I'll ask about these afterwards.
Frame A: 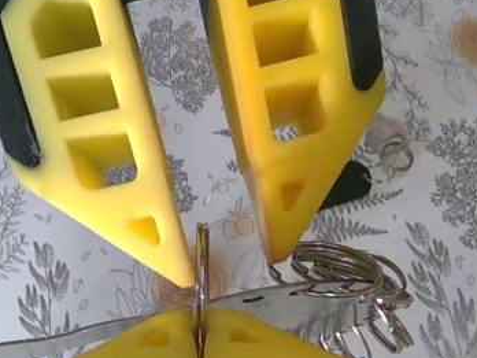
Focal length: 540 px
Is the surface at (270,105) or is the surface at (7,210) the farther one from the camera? the surface at (7,210)
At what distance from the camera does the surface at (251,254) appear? 0.290 m
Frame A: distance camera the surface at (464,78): 0.352 m
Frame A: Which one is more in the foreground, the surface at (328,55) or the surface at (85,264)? the surface at (328,55)
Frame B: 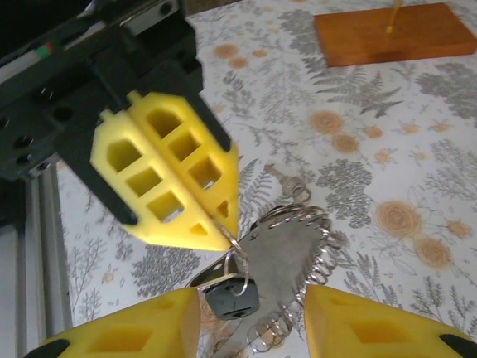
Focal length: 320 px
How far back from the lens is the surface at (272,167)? 0.362 m
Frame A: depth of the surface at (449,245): 0.304 m
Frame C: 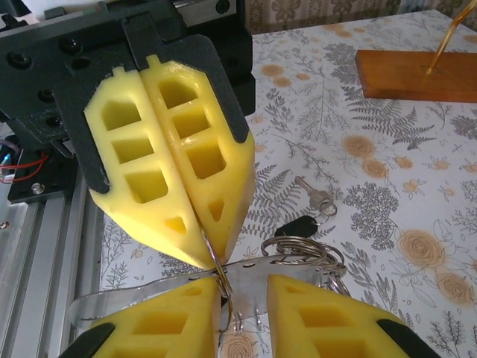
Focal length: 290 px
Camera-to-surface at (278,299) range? 0.073 m
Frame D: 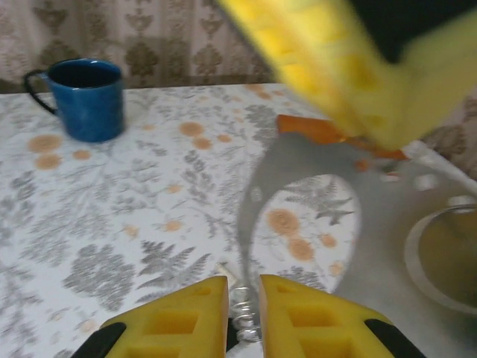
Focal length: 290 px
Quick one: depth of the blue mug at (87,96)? 0.351 m
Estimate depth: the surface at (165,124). 0.466 m
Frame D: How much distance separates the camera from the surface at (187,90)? 0.564 m
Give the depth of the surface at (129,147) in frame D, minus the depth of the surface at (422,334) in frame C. 0.173 m
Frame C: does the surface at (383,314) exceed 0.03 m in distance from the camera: yes
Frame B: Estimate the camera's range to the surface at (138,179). 0.115 m
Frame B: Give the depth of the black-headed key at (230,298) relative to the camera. 0.134 m
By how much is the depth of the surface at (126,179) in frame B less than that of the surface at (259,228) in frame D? 0.232 m
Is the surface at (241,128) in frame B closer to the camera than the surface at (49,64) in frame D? yes
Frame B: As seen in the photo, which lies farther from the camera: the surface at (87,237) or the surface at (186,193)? the surface at (87,237)
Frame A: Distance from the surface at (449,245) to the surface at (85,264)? 0.196 m
